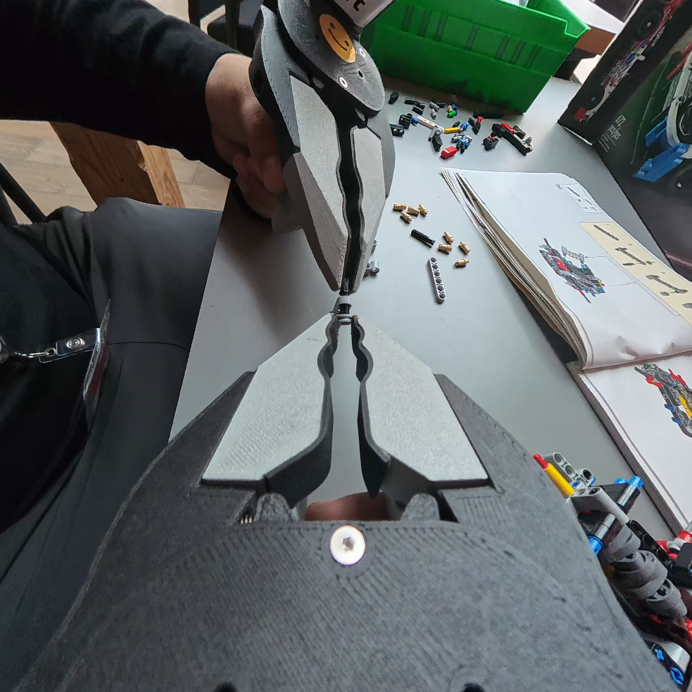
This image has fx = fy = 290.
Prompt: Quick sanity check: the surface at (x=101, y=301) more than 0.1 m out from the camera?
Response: yes

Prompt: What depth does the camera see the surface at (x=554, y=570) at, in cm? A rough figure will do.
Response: 5 cm

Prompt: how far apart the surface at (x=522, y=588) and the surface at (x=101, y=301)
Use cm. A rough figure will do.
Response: 37 cm

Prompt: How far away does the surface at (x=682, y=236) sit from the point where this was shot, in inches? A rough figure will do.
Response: 13 in

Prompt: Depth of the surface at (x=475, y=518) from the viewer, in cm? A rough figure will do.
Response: 6 cm

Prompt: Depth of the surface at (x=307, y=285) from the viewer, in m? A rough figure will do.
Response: 0.22 m

